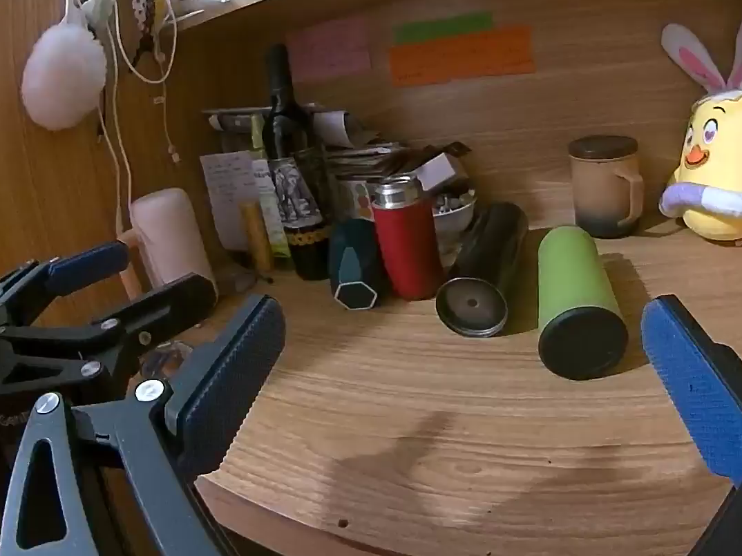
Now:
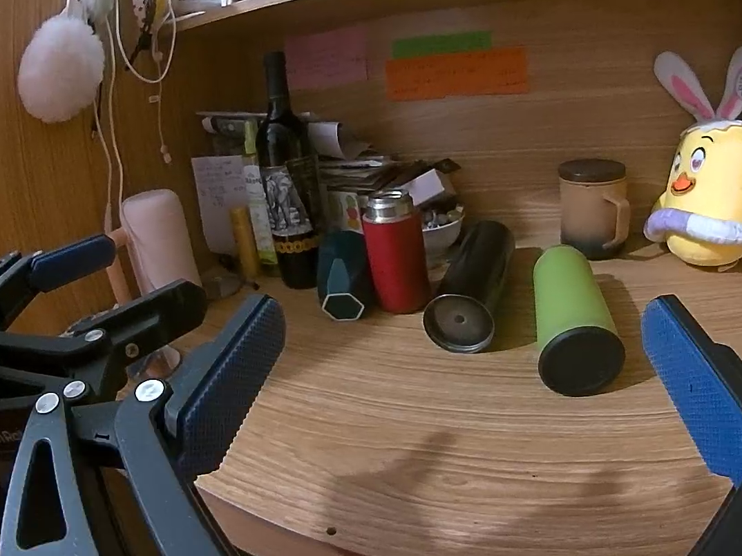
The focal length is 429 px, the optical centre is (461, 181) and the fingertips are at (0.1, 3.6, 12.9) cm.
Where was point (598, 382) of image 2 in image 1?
[604, 364]
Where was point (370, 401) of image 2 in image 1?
[383, 390]
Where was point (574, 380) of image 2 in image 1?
[578, 363]
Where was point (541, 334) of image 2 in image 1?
[542, 316]
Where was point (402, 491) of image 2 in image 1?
[414, 481]
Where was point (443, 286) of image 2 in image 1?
[453, 270]
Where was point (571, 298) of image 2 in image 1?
[574, 279]
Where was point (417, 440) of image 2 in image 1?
[430, 428]
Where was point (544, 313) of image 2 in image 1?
[546, 295]
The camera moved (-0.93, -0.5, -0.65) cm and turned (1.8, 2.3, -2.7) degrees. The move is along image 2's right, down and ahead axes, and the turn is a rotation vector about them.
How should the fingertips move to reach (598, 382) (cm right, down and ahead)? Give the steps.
Match in image 1: (604, 364)
Lens distortion: too large to triangulate
Depth ~ 28.9 cm
Right of the camera ~ 10.4 cm
Down from the camera ~ 15.3 cm
From the fingertips = (right, down, depth) - fingertips = (10.4, 15.3, 28.9) - (0.1, 3.6, 12.9) = (10.3, 11.7, 16.0) cm
Between the fingers? no
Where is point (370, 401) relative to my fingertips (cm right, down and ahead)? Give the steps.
Match in image 1: (383, 390)
Lens distortion: too large to triangulate
Depth ~ 30.6 cm
Right of the camera ~ -7.3 cm
Down from the camera ~ 17.7 cm
From the fingertips = (right, down, depth) - fingertips = (-7.3, 17.7, 30.6) - (0.1, 3.6, 12.9) = (-7.4, 14.1, 17.7) cm
Between the fingers? no
